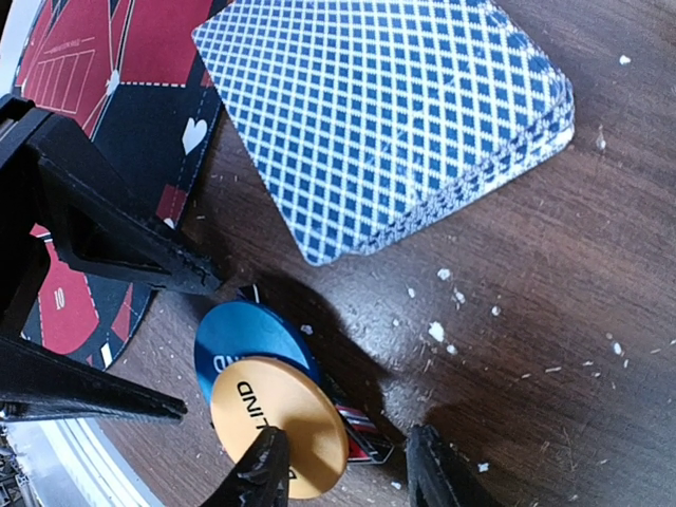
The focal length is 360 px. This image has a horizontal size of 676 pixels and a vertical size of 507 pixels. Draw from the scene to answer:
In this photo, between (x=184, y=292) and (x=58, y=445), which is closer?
(x=184, y=292)

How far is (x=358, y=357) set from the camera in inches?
4.00

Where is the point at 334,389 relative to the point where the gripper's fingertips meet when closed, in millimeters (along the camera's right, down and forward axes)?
(-4, -13, 10)

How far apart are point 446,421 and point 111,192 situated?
0.120 metres

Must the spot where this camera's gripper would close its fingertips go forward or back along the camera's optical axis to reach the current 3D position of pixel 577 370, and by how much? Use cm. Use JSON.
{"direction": "back", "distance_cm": 1.7}

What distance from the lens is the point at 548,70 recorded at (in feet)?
0.174

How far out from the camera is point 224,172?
12.2 cm

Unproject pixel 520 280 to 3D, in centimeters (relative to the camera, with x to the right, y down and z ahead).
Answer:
(4.4, 0.7, 8.2)

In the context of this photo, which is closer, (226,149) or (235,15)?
(235,15)

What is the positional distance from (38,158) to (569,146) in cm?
14.8

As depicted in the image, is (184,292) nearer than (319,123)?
No

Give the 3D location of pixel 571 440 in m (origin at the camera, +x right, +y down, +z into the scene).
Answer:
(0.062, 0.052, 0.075)

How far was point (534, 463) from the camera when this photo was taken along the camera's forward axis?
0.079 metres

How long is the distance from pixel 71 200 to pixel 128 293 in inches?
2.83

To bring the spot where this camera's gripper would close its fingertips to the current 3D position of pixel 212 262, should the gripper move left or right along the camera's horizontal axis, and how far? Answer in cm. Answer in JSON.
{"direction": "left", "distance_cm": 4.6}

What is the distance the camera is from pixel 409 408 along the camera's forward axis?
0.313 feet

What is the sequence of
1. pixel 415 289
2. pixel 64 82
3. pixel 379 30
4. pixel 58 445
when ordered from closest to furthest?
pixel 379 30, pixel 415 289, pixel 64 82, pixel 58 445

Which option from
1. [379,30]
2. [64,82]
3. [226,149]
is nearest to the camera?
[379,30]

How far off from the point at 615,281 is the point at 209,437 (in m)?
0.157

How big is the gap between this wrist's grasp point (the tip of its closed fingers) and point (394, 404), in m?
0.018

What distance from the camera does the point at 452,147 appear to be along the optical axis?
66mm

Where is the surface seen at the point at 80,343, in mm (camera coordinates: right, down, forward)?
(-169, 60, 183)

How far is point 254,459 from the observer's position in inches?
2.87

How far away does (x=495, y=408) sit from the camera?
0.277ft

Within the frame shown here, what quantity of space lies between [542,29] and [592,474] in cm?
12.5

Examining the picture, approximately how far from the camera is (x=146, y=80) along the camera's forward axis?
0.142 metres

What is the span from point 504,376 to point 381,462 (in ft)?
0.138
